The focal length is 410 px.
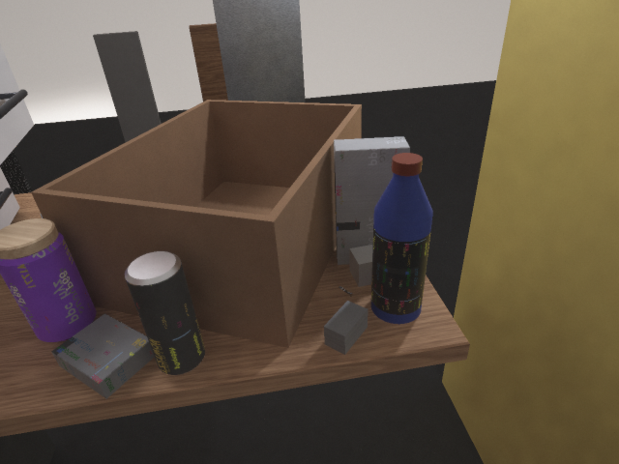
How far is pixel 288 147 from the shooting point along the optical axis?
776 millimetres

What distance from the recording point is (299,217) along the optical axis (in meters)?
0.45

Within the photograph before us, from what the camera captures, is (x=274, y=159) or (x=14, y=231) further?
(x=274, y=159)

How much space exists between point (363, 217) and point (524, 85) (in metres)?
0.53

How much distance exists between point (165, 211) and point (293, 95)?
222.5 cm

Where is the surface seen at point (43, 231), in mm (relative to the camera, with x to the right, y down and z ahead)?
(-293, -1, 450)

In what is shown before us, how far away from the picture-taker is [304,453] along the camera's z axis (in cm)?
127.4

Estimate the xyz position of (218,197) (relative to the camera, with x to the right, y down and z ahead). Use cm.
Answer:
(-17.9, -6.7, 80.3)

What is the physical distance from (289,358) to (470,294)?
85.5cm

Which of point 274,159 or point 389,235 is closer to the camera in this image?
point 389,235

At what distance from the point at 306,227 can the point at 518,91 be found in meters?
0.63

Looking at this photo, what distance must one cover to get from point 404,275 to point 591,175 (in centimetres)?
45.5

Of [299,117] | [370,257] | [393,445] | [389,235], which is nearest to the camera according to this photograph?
[389,235]

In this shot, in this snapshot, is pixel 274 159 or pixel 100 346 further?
pixel 274 159

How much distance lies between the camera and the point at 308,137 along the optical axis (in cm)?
75.4

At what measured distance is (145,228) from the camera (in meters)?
0.44

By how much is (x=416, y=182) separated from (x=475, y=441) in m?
1.16

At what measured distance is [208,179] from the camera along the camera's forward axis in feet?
2.65

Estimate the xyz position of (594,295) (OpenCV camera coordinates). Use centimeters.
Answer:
(49.5, 11.0, 71.3)

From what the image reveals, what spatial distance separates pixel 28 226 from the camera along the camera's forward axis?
46.1 cm

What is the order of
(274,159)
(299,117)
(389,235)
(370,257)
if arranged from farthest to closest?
(274,159) → (299,117) → (370,257) → (389,235)

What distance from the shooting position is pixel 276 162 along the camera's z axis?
80.2cm

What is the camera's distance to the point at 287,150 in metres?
0.78
